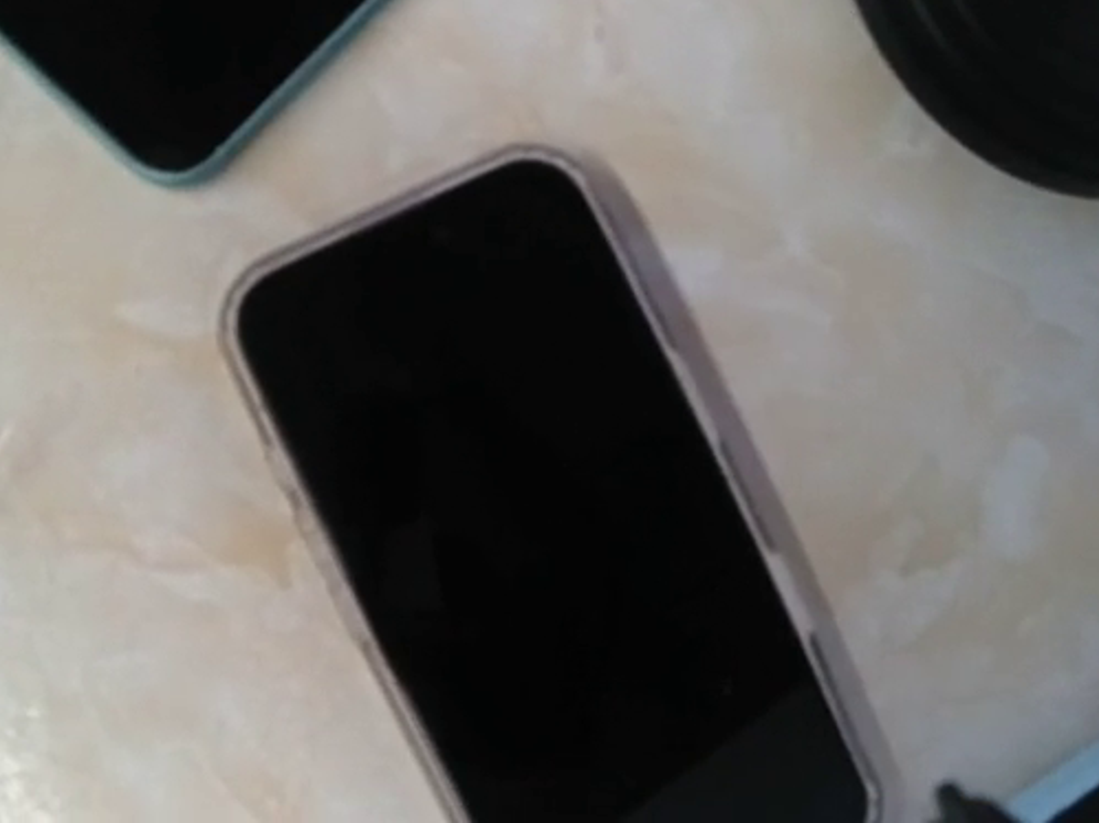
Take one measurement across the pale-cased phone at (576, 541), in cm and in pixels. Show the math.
Physical size ≈ 7.0 cm
Edge pixels: (372, 635), (723, 475)
Size in pixels = √((723 - 372)² + (635 - 475)²) = 386 px
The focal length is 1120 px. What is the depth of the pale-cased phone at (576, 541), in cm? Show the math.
Depth = focal length · physical size / size in pixels = 1120 · 7.0 / 386 = 20.3 cm
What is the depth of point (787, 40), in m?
0.224
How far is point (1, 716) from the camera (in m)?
0.199
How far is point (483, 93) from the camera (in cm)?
22.0
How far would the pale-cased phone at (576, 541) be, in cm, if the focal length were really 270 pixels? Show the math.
Depth = focal length · physical size / size in pixels = 270 · 7.0 / 386 = 4.9 cm
